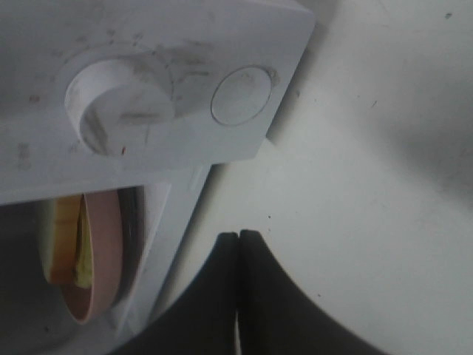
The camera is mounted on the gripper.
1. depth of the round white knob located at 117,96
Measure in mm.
128 mm
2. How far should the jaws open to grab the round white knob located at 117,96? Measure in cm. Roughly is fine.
4 cm
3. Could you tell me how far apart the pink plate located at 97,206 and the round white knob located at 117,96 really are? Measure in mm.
184 mm
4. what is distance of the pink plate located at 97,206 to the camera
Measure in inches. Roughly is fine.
11 in
